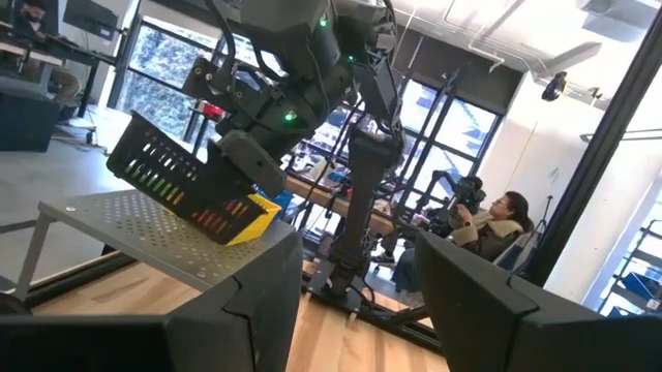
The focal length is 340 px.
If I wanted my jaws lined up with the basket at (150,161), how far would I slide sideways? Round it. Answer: 17 centimetres to the left
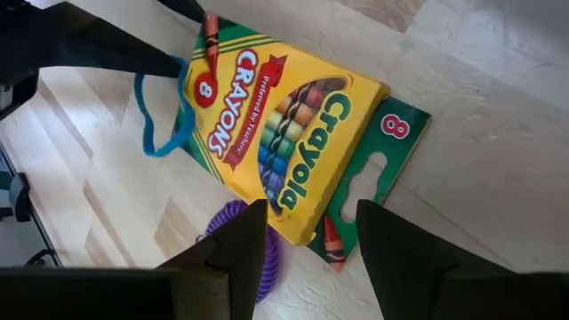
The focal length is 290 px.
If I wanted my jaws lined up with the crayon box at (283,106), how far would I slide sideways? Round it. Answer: 1 centimetre to the left
